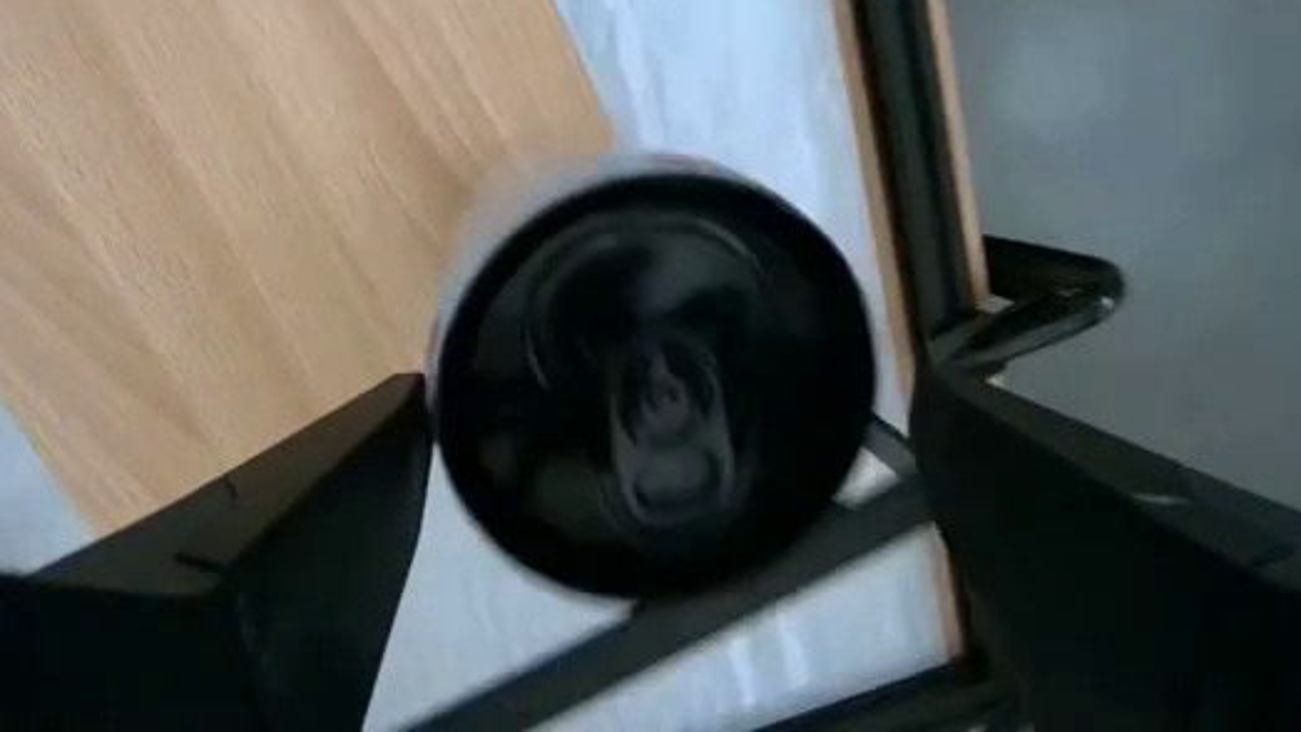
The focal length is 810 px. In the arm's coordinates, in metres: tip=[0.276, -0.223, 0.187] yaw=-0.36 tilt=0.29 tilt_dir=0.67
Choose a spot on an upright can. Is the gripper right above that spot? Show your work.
Upright can: pixel (655, 374)
Spot straight below the gripper: (667, 422)
Error right in the picture ≈ -0.005 m
Error up in the picture ≈ 0.010 m
Picture right, in the arm's axes = (cos(yaw), sin(yaw)) = (cos(-0.36), sin(-0.36)) = (0.936, -0.352)
Picture up, in the arm's axes = (-sin(yaw), cos(yaw)) = (0.352, 0.936)
Move = error right · picture right + error up · picture up = -0.005 · (0.936, -0.352) + 0.010 · (0.352, 0.936) = (-0.001, 0.011) m
New position = tip + move = (0.276, -0.223) + (-0.001, 0.011) = (0.275, -0.212) m
Distance to move = √((-0.001)² + 0.011²) = 0.011 m
Lined up (within 0.02 m)? 0.011 < 0.02, so yes
